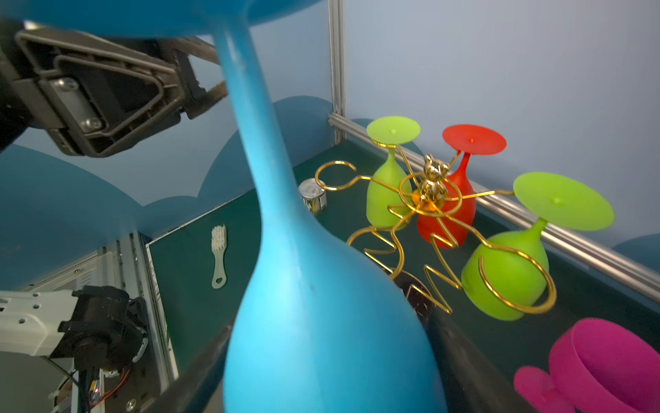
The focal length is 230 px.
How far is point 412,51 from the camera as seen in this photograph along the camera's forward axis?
0.59 meters

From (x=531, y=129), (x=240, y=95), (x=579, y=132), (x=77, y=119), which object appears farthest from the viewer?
(x=531, y=129)

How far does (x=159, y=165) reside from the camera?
60.5 centimetres

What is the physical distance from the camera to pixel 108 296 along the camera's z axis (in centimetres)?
37.1

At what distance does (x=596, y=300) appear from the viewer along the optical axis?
1.459 feet

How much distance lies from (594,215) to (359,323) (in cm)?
27.3

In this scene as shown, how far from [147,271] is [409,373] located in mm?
688

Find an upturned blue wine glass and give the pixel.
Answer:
(321, 322)

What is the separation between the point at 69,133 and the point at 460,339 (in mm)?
226

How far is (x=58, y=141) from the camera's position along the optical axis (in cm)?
14.2

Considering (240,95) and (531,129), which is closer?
(240,95)

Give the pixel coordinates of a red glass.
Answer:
(461, 218)

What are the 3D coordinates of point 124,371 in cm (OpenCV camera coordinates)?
(-35.2, 29.1, 39.6)

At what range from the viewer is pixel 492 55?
46.3 centimetres

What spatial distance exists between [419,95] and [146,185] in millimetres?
755

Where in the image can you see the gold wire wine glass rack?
[421,211]

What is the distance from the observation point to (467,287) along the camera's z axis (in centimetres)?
32.5

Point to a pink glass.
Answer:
[607, 365]

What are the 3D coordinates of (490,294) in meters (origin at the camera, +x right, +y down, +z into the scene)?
(0.198, 0.124, 0.291)

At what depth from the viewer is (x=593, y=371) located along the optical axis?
0.29 metres

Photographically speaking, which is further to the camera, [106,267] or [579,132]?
[106,267]
